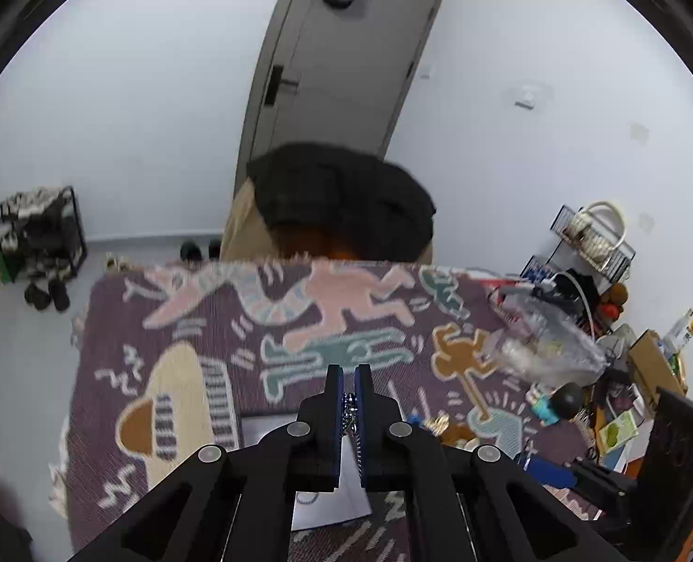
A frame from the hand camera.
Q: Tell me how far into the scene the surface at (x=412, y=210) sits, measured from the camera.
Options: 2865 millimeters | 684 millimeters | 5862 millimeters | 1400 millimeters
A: 684 millimeters
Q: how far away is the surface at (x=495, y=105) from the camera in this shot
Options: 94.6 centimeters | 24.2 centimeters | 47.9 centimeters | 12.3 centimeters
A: 94.6 centimeters
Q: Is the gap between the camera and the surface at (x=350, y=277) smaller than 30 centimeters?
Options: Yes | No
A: No
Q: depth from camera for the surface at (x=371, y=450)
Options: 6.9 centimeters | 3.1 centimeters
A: 6.9 centimeters
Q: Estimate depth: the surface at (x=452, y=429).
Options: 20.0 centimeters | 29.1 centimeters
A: 29.1 centimeters
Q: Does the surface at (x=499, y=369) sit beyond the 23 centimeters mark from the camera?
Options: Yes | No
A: Yes
